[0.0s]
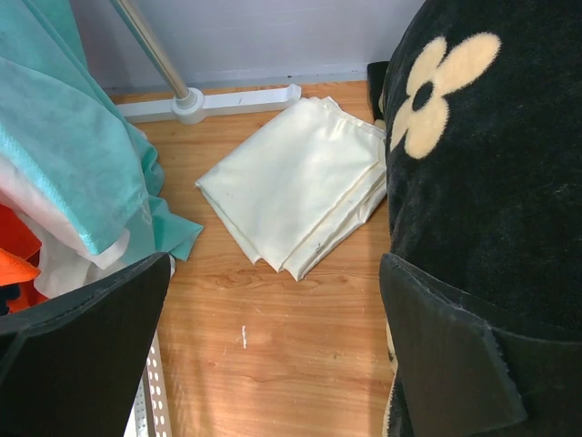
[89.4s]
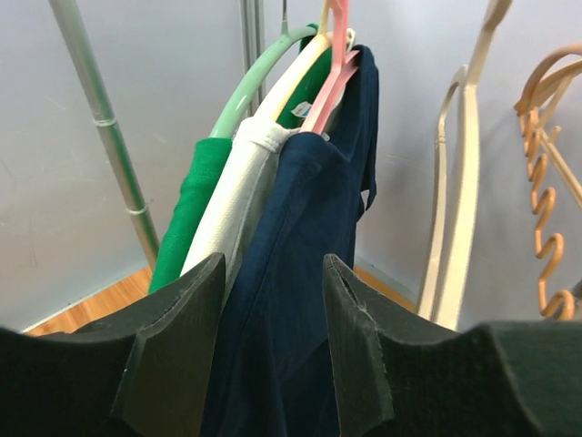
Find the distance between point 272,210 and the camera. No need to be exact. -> The camera depth at point 272,210 is 163 mm.
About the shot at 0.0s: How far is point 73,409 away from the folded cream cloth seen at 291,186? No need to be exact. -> The folded cream cloth seen at 291,186 lies at a distance from point 73,409 of about 414 mm.
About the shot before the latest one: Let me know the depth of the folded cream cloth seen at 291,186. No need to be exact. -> The distance between the lens and the folded cream cloth seen at 291,186 is 486 mm.
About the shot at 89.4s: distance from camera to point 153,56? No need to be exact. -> The depth of point 153,56 is 578 mm.
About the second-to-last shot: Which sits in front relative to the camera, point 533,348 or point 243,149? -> Of point 533,348 and point 243,149, nearest the camera position is point 533,348.
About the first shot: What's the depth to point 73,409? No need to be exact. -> Point 73,409 lies at roughly 84 mm from the camera.
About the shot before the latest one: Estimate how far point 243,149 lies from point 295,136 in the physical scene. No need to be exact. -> A string stretched from point 295,136 to point 243,149 would measure 78 mm.
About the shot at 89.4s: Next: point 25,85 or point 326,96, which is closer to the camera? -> Point 25,85 and point 326,96 differ in depth, and the closer of them is point 326,96.
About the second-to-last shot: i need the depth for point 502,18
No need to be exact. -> From where the picture was taken, point 502,18 is about 229 mm away.
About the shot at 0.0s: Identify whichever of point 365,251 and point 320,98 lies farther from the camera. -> Depth comparison of point 365,251 and point 320,98: the farther is point 320,98.
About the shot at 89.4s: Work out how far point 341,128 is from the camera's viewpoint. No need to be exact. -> The estimated depth of point 341,128 from the camera is 278 mm.
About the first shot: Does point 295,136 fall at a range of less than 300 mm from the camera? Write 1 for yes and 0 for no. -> 0
